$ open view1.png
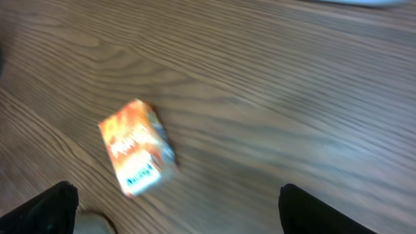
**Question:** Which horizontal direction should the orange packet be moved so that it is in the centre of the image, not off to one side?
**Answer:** right

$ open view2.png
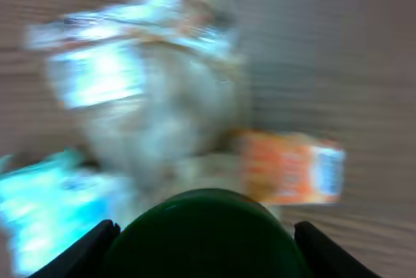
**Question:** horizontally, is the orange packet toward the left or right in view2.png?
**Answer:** right

